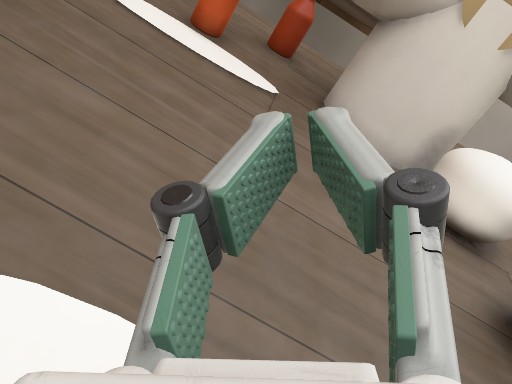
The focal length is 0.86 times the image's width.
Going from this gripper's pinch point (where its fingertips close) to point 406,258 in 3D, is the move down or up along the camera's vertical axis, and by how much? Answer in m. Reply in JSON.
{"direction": "down", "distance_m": 0.028}

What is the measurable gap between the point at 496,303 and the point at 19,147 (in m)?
0.58

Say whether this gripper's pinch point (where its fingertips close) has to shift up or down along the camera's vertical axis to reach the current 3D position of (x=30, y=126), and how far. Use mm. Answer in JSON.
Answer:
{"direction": "up", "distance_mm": 41}

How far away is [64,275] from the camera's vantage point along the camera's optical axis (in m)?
0.28

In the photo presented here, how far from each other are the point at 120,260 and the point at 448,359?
0.27 metres

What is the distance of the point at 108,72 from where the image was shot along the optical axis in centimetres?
51.5

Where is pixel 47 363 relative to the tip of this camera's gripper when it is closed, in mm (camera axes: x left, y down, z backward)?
(124, 102, -72)

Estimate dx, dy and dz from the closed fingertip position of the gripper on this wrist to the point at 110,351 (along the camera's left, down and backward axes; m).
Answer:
(0.098, 0.104, -0.095)

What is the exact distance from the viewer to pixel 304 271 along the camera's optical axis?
41.5 centimetres

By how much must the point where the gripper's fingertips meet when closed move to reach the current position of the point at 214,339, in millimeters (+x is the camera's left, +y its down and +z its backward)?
(44, 114, -144)

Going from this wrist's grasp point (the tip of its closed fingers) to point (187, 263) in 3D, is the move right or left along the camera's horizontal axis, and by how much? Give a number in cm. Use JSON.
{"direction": "left", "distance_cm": 3.2}

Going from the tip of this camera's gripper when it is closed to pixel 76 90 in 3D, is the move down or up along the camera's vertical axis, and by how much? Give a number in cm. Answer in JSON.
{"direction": "up", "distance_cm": 8.9}

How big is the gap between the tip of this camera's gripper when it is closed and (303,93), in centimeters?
73.3

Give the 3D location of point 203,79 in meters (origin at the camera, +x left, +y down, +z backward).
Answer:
(0.077, -0.165, -0.651)

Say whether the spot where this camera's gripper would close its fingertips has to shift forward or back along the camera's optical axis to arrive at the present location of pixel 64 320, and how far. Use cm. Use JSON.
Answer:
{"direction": "forward", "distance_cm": 9.5}

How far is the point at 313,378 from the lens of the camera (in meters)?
0.07

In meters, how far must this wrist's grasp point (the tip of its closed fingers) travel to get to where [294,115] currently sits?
0.59

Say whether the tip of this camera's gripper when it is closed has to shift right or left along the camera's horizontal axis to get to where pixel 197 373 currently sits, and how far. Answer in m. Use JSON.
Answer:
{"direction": "left", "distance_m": 0.025}

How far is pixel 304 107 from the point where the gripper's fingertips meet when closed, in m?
0.66

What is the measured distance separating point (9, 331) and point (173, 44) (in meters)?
0.56
